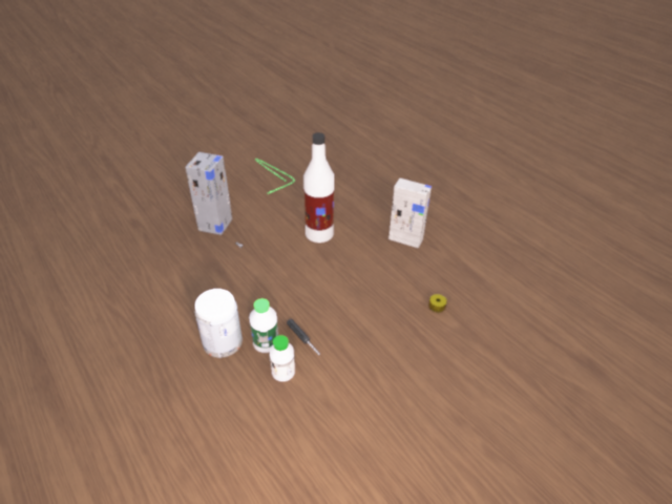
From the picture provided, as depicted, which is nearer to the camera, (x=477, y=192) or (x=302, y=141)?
(x=477, y=192)

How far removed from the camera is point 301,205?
1.556 m

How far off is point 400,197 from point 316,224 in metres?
0.228

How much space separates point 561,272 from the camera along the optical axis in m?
1.361

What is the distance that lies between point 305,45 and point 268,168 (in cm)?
102.5

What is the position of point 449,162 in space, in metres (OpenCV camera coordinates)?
(0.371, -0.292, 1.737)

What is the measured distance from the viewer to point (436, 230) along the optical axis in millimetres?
1478

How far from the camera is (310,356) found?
3.793 ft

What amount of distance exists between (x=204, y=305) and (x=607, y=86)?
1916mm

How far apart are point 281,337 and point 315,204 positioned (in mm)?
411

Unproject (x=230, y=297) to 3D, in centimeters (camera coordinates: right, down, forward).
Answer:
(-21.7, 9.4, 110.0)

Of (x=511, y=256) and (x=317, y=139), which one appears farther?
(x=511, y=256)

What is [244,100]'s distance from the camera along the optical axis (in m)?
2.041

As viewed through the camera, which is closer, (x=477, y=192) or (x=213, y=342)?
(x=213, y=342)

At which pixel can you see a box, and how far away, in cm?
(209, 192), 136.1 cm

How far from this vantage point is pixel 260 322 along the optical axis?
43.43 inches

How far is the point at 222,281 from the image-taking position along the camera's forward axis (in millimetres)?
1320

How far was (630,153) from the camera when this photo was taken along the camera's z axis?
70.46 inches

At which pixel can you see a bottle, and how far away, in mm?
(318, 194), 1329 mm

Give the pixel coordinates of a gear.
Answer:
(437,302)
